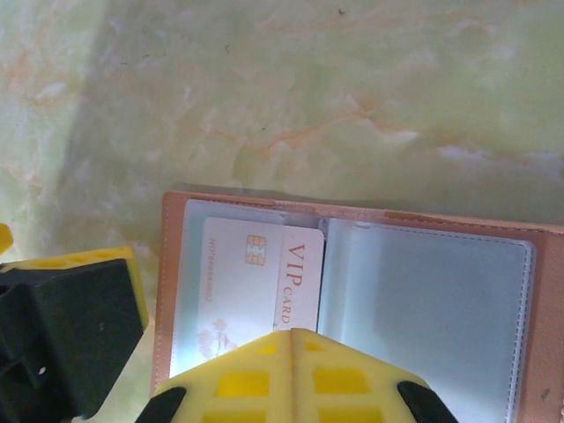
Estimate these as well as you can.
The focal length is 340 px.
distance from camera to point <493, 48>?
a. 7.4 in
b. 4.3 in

b.

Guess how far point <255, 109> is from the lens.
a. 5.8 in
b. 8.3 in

a.

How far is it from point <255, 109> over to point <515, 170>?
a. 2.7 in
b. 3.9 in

b.

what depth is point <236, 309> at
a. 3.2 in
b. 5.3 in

b.

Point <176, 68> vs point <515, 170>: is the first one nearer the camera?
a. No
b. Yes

a.

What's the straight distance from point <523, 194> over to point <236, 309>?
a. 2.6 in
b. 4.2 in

b.

